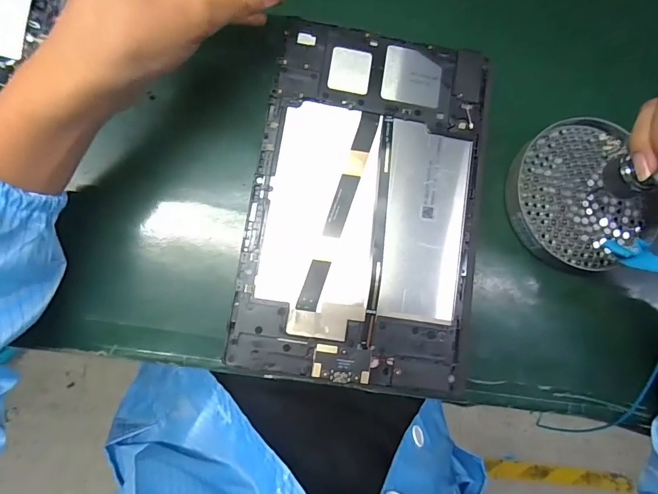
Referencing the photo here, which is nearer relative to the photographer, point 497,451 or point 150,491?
point 150,491

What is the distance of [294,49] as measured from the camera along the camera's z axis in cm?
27.5

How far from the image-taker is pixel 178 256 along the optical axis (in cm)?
29.1

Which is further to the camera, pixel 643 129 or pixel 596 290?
pixel 596 290

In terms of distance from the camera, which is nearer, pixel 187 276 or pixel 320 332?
pixel 320 332

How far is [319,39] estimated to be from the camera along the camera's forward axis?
0.278 meters

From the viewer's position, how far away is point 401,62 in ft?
0.908

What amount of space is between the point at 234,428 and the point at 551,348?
0.888 feet

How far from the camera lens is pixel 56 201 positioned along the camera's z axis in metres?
0.236

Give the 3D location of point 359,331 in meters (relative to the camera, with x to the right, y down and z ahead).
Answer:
(0.021, 0.054, 0.253)

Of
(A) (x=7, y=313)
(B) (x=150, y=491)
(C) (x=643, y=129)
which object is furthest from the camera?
(B) (x=150, y=491)

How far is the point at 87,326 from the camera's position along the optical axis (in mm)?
277

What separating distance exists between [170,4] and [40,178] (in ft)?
0.373

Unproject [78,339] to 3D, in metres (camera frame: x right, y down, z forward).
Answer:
(-0.167, 0.062, 0.275)

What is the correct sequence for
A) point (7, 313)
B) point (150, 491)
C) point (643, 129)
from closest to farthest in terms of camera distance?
point (643, 129) → point (7, 313) → point (150, 491)

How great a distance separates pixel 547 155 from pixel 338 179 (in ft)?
0.537

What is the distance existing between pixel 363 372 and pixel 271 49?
0.744 feet

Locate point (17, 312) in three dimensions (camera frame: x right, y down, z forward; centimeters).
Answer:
(-17.6, 3.7, 23.5)

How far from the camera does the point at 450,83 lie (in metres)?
0.277

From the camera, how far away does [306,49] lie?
10.87 inches

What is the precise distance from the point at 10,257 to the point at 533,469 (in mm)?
1229

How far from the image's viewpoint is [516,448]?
105.2cm

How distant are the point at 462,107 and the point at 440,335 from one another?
15.9cm
